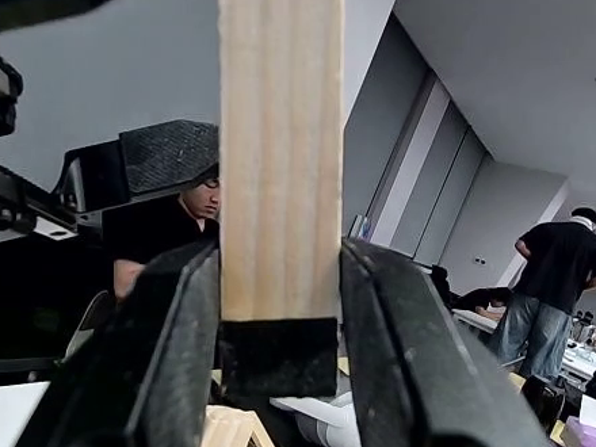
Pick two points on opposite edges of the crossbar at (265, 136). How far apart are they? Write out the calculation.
True size ≈ 2.8 cm
Edge pixels: (221, 136), (342, 136)
Size in the image = 342 − 221 = 121 px
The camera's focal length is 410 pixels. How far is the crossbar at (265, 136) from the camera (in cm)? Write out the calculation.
Distance = focal length × true size ÷ size in the image = 410 × 2.8 ÷ 121 = 9.5 cm
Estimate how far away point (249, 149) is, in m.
0.094
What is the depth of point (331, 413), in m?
0.644
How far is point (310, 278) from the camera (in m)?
0.097
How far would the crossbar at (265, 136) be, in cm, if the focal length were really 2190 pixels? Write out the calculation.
Distance = focal length × true size ÷ size in the image = 2190 × 2.8 ÷ 121 = 50.7 cm
